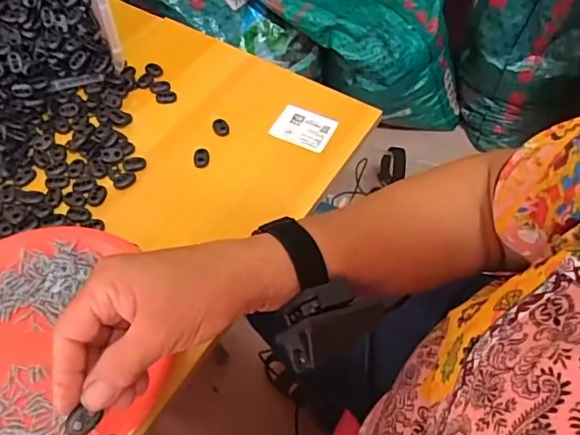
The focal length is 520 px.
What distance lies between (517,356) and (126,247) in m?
0.314

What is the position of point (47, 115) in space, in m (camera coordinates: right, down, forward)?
(-0.246, -0.104, 0.524)

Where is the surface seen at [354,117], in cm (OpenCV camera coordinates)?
(6.9, -10.7, 54.7)

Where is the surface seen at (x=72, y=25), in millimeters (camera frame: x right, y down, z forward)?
(-226, -200, 536)

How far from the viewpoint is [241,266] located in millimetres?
296

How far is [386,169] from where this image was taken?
112.1 centimetres

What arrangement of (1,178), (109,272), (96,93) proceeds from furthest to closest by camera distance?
(96,93) → (1,178) → (109,272)

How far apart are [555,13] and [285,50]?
0.511 m

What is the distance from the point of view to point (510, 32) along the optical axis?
1.011 m

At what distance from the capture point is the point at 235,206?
0.481m

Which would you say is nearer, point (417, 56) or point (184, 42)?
point (184, 42)

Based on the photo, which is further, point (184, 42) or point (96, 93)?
point (184, 42)

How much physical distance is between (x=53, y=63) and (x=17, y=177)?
131mm

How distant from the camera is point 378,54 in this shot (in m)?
1.015

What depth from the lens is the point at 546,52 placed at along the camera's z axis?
102.2 centimetres

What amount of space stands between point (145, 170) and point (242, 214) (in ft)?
0.339

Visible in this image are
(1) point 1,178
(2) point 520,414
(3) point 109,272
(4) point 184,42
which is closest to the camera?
(2) point 520,414

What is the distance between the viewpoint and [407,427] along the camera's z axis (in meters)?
0.309

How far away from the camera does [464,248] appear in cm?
37.1

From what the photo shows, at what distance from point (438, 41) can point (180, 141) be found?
0.758 meters

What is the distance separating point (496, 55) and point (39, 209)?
928 mm

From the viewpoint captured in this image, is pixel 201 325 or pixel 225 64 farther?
pixel 225 64

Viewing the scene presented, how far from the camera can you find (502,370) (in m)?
0.233
